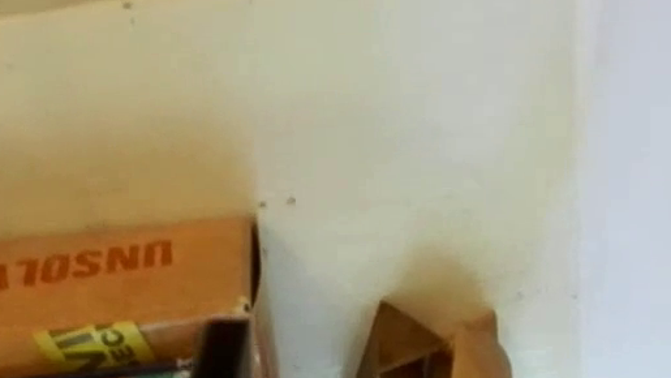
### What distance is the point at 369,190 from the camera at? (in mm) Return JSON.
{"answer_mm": 311}

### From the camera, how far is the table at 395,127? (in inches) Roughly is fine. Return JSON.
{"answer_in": 12}

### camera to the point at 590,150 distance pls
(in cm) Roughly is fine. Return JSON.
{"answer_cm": 31}

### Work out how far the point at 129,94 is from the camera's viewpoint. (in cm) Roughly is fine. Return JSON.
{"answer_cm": 29}

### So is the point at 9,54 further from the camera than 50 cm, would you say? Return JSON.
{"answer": false}

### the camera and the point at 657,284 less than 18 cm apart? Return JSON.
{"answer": false}

